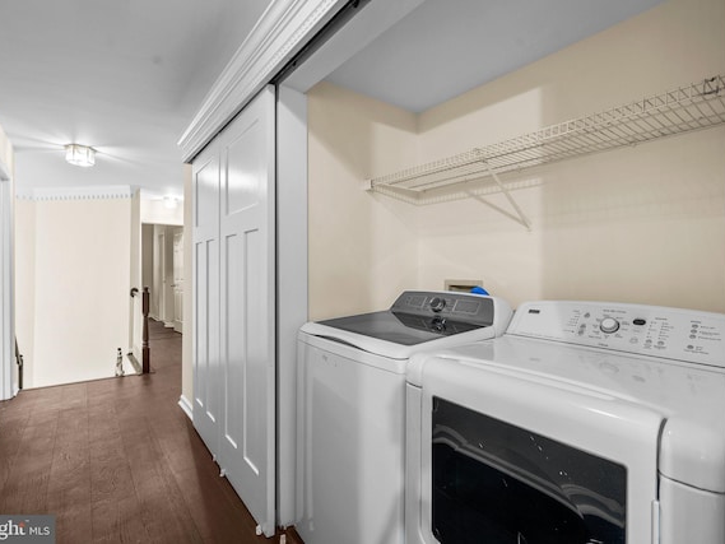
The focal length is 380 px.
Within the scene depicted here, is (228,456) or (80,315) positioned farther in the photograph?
(80,315)

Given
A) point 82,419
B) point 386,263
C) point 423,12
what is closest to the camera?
point 423,12

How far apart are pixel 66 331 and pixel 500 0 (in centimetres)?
574

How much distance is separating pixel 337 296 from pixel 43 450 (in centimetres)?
220

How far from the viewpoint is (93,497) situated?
1.95m

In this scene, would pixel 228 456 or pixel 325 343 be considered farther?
pixel 228 456

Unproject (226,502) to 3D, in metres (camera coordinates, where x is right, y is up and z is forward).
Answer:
(-0.68, -1.15, 1.92)

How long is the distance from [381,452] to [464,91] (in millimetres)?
1698

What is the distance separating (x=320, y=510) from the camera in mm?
1469

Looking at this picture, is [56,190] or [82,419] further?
[56,190]

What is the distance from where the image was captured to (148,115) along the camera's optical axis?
2.50 m

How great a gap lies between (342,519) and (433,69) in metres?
1.87

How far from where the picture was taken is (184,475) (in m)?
2.15

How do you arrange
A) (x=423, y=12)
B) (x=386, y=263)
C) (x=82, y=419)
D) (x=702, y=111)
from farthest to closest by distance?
(x=82, y=419) → (x=386, y=263) → (x=423, y=12) → (x=702, y=111)

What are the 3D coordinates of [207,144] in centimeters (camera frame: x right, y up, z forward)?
(-98, 81, 244)

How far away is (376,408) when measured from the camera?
118cm

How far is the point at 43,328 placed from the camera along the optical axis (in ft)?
15.6

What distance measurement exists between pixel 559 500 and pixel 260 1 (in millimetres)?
1727

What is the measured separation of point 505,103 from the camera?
1.72 metres

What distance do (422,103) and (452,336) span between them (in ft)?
4.52

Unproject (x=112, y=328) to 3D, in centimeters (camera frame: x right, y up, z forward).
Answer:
(-321, -72, 499)

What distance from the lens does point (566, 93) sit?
1506mm

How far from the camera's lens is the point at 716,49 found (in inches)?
44.6
